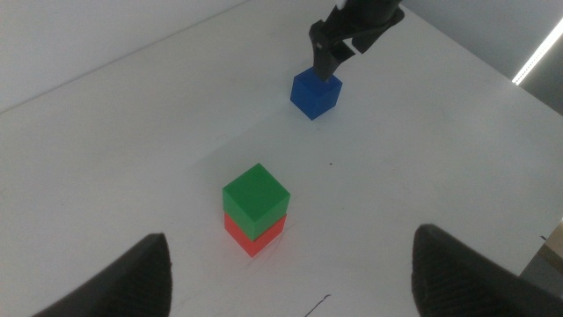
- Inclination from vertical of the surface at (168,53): 90 degrees
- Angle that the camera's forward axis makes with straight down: 36 degrees
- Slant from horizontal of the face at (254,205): 8 degrees
